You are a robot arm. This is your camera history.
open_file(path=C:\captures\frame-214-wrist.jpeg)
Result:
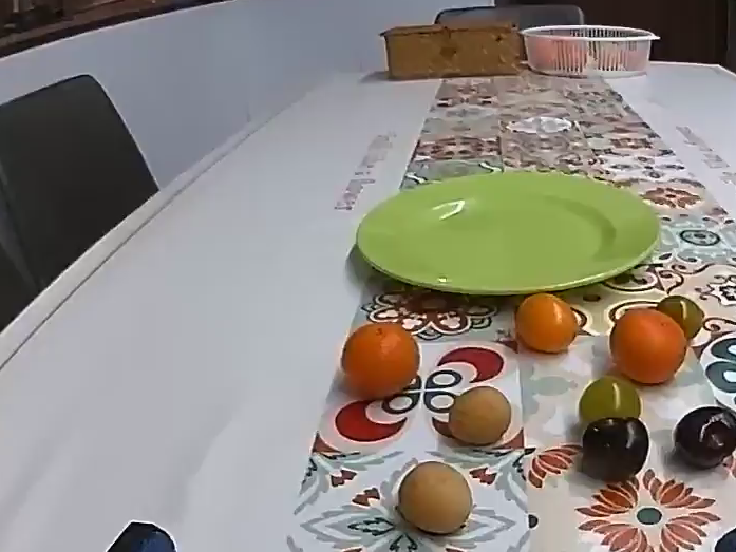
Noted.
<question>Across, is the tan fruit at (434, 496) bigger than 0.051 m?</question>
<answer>nope</answer>
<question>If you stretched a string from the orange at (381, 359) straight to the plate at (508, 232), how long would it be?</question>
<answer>0.206 m</answer>
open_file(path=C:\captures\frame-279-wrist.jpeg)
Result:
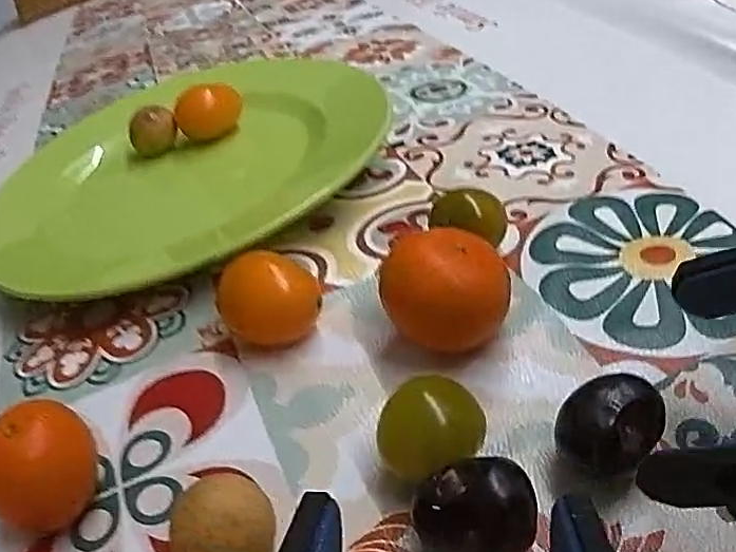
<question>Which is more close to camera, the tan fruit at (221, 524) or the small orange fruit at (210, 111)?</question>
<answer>the tan fruit</answer>
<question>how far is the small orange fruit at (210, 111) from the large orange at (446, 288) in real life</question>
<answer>0.200 m</answer>
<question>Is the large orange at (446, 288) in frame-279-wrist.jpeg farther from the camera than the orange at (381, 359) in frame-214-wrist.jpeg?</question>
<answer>nope</answer>
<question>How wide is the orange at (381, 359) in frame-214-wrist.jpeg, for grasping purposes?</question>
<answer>0.039 m</answer>
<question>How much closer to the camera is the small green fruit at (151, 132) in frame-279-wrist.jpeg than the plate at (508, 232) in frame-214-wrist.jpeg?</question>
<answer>0.181 m</answer>
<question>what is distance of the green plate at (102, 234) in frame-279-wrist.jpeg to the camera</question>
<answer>0.263 m</answer>
